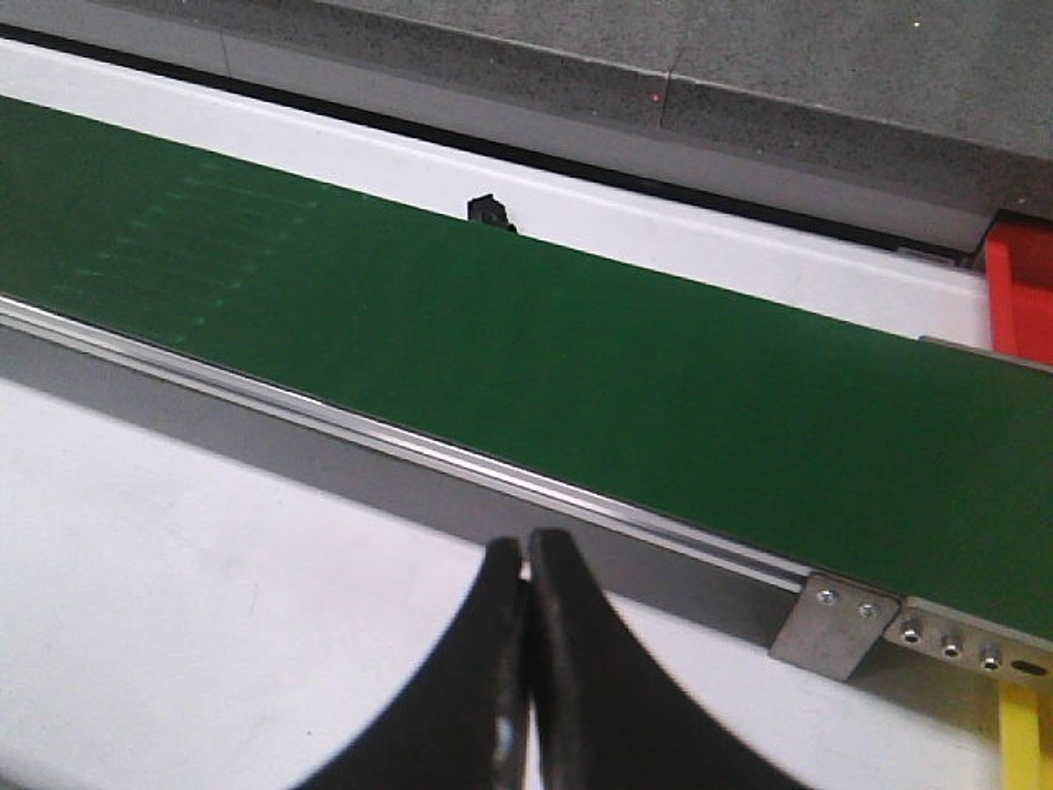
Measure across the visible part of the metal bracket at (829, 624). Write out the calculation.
True size ≈ 3.3 cm
Edge pixels: (795, 606), (869, 646)
Size in the image = sqrt((869 - 795)^2 + (646 - 606)^2) = 84 px
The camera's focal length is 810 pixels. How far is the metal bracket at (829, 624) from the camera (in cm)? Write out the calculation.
Depth = focal length * true size / size in the image = 810 * 3.3 / 84 = 31.8 cm
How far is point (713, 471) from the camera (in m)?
0.338
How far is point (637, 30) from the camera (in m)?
0.563
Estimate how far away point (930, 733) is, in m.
0.338
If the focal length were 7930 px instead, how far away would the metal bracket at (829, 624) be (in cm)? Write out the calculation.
Depth = focal length * true size / size in the image = 7930 * 3.3 / 84 = 311.5 cm
